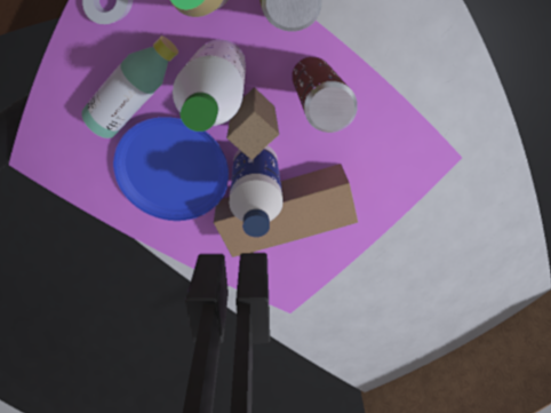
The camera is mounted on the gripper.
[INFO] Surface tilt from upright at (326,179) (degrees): 0°
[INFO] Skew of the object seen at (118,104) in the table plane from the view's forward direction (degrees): 55°
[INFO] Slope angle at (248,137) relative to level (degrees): 0°
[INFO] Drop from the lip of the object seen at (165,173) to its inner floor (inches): 0.5 inches
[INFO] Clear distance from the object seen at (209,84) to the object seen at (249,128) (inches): 0.8 inches
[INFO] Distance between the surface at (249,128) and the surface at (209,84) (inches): 3.8 inches
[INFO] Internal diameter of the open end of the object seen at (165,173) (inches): 6.6 inches
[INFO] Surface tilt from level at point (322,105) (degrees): 0°
